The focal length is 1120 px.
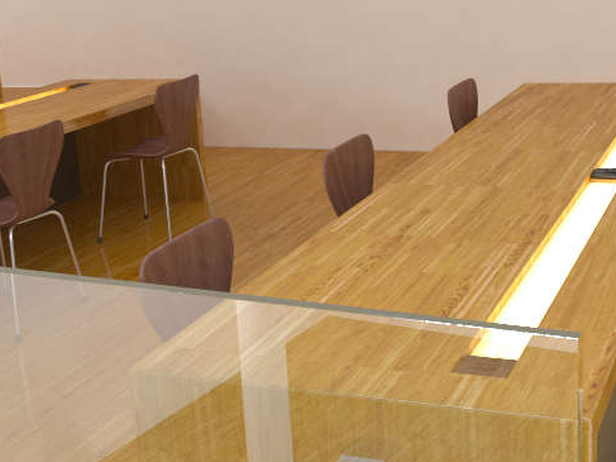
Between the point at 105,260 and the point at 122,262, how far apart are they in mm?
93

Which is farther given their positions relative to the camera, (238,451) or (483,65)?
(483,65)

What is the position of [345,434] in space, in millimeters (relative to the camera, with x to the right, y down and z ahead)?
(56, 301, 1664)

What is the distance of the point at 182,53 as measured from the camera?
6883mm

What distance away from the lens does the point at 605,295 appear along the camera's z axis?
2111 mm

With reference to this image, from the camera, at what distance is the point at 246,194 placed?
568cm

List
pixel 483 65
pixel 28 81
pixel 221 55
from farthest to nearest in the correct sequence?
pixel 28 81, pixel 221 55, pixel 483 65

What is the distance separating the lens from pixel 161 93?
15.3ft

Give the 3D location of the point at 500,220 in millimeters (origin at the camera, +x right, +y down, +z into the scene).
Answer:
(452, -24, 2655)

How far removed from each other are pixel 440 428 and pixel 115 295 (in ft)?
1.85

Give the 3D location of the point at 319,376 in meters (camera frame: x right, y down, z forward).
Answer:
(0.02, 0.21, 1.66)

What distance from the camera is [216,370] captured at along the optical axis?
68.6 inches

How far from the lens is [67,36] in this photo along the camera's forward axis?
7166 mm

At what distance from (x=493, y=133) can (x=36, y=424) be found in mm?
2151

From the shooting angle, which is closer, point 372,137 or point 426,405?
point 426,405

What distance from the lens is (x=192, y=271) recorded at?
2.38 meters

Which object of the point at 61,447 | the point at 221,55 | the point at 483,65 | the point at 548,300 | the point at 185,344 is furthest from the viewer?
the point at 221,55

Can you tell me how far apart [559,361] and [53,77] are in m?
6.25

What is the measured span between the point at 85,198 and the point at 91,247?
0.98 metres

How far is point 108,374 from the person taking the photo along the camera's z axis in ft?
6.06

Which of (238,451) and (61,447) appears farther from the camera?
(61,447)

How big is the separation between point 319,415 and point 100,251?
3269 mm

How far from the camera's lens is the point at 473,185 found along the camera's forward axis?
9.88 ft
